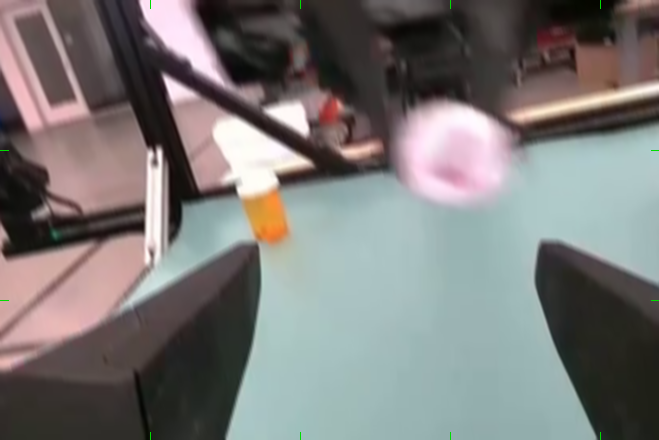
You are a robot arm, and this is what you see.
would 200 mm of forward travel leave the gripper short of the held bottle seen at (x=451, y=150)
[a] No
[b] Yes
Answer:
a
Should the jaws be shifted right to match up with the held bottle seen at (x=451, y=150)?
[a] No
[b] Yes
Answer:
b
